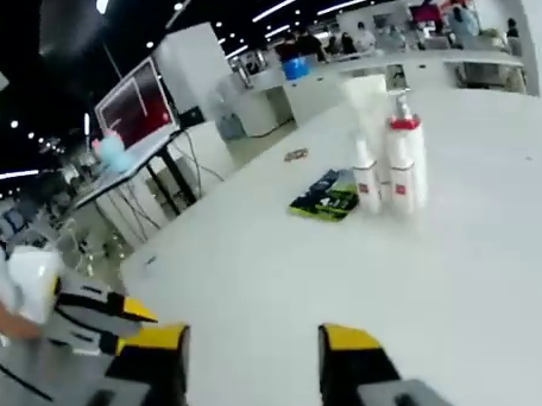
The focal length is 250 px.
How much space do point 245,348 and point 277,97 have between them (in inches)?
163.51

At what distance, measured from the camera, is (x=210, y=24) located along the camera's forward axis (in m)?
3.954

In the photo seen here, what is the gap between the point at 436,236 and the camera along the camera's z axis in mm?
256

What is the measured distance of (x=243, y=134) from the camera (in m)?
4.425

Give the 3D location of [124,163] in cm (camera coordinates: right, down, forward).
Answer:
(-34.1, -9.8, 50.7)

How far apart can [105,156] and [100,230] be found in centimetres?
350.7

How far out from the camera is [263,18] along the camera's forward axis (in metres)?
4.502

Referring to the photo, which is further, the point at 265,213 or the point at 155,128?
the point at 155,128

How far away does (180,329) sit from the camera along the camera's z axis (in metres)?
0.095

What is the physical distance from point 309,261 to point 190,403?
0.733 feet

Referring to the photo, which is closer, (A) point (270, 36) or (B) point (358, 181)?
(B) point (358, 181)

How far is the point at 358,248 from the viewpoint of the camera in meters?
0.296

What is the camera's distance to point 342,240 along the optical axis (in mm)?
320

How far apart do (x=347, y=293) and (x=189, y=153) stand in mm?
2011

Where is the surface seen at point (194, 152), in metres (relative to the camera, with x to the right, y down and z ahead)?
(-0.654, -0.443, 2.054)

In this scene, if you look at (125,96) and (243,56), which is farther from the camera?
(243,56)

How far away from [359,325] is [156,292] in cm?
32.6

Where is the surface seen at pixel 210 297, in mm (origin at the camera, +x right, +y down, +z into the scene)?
(-81, 130, 319)

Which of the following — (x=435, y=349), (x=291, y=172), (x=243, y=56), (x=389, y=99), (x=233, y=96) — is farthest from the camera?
(x=243, y=56)

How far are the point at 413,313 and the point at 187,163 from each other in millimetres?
2087

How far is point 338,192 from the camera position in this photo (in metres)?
0.412

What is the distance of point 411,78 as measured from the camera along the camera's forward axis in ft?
5.691

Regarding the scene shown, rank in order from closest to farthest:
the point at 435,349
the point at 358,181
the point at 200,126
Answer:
1. the point at 435,349
2. the point at 358,181
3. the point at 200,126
